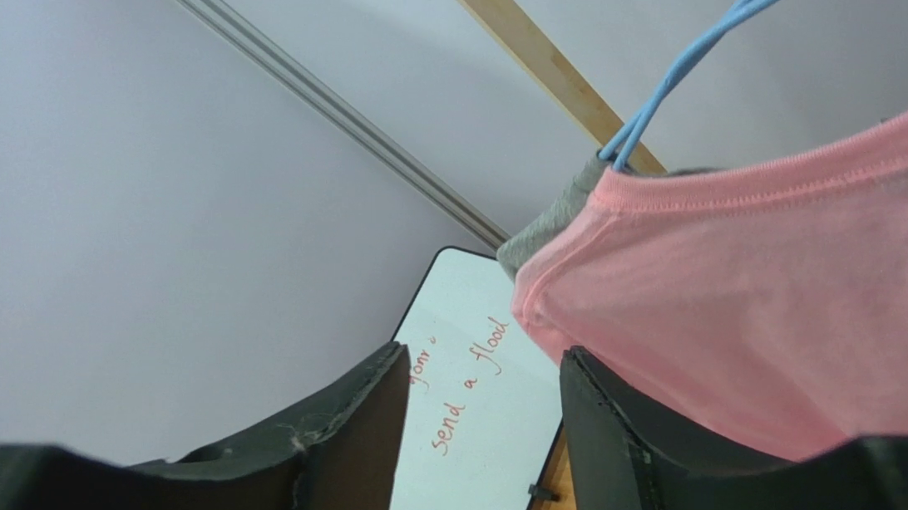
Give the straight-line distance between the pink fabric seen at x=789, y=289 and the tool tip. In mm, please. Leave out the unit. 152
